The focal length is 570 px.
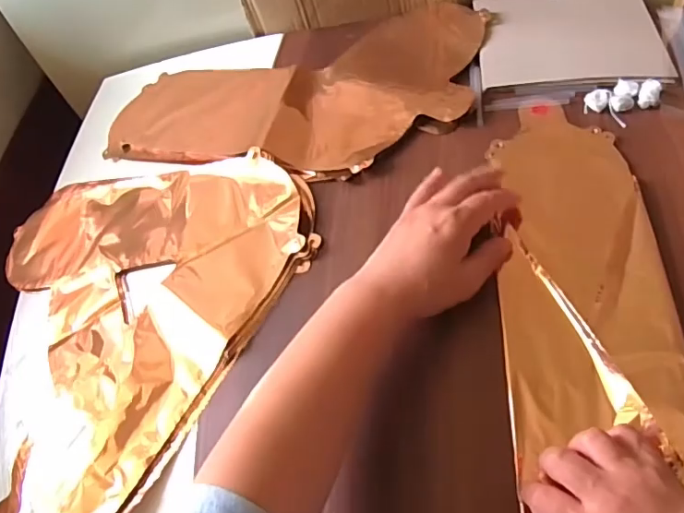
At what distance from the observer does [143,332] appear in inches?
19.14

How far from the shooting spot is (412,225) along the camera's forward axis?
1.315 ft

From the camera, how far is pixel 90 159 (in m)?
0.653

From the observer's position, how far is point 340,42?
63.2cm

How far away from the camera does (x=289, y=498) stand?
28.7 centimetres

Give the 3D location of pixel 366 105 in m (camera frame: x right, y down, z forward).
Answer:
(0.019, -0.146, 0.541)

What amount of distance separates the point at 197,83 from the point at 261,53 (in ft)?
0.278

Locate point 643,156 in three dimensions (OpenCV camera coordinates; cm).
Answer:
(25.9, -9.4, 44.4)

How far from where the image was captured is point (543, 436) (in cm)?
35.5

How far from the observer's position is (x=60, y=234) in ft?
1.952

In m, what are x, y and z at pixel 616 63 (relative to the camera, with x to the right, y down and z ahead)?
(0.260, -0.201, 0.494)

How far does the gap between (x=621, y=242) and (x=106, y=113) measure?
2.079 feet

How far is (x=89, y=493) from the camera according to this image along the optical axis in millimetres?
418

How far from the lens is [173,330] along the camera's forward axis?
476mm
